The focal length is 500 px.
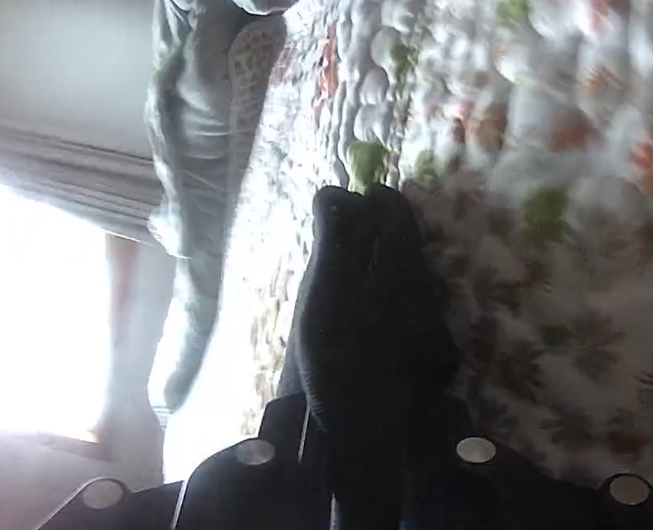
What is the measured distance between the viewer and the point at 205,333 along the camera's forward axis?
1290mm

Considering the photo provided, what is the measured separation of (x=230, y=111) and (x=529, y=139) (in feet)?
2.276

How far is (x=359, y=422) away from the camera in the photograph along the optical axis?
0.100 m

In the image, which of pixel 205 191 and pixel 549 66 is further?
pixel 205 191

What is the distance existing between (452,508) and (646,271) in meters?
0.055

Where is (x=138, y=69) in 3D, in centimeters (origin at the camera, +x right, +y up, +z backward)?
(-83.5, 83.5, -196.3)

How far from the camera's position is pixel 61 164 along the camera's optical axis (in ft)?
6.345

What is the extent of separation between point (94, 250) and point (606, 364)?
2.510 meters

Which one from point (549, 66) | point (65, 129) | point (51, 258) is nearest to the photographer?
point (549, 66)

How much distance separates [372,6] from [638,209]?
0.182m

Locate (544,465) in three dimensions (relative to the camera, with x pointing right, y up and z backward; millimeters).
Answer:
(47, -45, -97)

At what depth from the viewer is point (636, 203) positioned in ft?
0.265

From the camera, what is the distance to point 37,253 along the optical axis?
2.245 meters

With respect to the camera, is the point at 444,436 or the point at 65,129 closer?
the point at 444,436

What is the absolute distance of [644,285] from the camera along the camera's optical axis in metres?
0.079

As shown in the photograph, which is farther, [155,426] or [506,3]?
[155,426]

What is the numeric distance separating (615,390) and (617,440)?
0.010 meters

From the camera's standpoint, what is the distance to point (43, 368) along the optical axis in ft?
7.757

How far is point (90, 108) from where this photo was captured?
6.394ft

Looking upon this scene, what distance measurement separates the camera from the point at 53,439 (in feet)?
7.893

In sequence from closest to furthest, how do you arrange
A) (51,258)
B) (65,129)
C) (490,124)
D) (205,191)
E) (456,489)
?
(456,489) < (490,124) < (205,191) < (65,129) < (51,258)

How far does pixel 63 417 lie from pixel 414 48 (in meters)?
2.866

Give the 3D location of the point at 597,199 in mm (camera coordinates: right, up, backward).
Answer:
(54, 13, -89)
